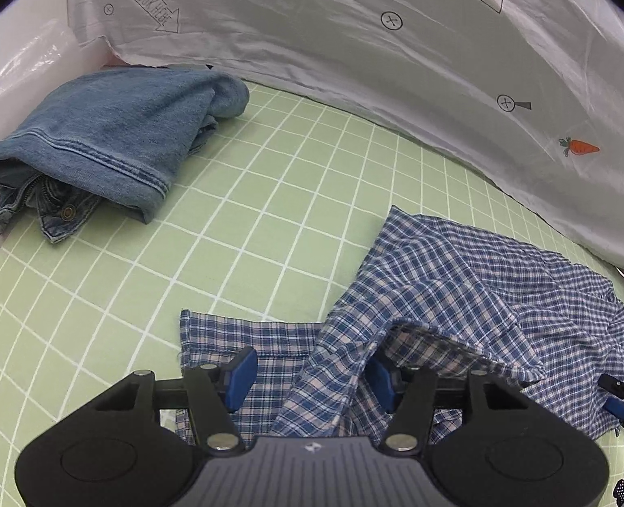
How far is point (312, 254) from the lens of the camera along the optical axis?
0.254 metres

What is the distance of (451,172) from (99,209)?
0.432 meters

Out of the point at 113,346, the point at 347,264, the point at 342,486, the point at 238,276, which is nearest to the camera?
the point at 342,486

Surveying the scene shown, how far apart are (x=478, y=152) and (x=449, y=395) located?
43.6 cm

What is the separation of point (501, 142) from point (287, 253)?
1.239 ft

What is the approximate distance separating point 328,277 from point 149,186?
169 millimetres

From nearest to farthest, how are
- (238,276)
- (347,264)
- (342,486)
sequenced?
(342,486) → (238,276) → (347,264)

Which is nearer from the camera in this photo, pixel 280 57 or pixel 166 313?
pixel 166 313

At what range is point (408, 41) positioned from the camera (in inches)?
12.37

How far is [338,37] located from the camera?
0.343 metres

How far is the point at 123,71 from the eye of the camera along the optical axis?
276 mm

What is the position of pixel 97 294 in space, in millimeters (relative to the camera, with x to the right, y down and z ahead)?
(-167, 28, 192)

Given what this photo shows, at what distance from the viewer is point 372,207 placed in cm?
30.4

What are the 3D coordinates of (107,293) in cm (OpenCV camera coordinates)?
(-15.9, 2.7, 19.5)

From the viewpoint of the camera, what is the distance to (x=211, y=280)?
0.222m

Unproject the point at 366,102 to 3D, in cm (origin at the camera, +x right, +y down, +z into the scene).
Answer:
(8.0, -22.6, 40.7)

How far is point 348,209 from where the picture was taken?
295 mm

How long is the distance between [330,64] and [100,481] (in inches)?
19.12

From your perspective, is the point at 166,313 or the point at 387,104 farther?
the point at 387,104

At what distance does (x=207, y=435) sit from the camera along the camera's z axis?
5.8cm

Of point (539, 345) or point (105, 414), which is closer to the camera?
point (105, 414)

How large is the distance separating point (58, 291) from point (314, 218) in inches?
9.40

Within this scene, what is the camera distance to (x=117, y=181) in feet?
0.653
